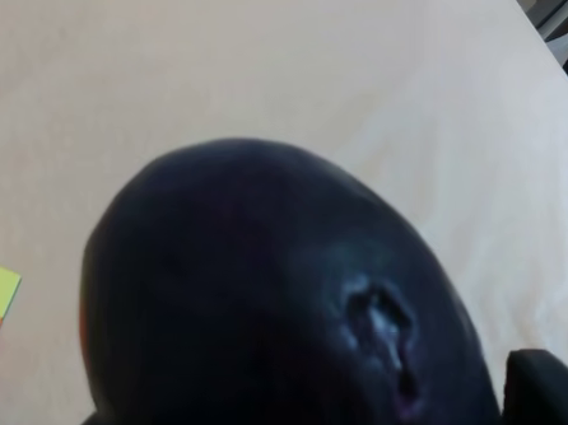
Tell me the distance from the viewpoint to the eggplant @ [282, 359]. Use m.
0.080 m
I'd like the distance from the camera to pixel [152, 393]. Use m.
0.083 m
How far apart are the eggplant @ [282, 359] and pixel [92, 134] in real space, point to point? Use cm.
33.2 cm
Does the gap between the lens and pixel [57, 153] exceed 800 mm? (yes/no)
No
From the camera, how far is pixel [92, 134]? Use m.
0.393 m
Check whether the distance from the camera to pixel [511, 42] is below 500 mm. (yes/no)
No
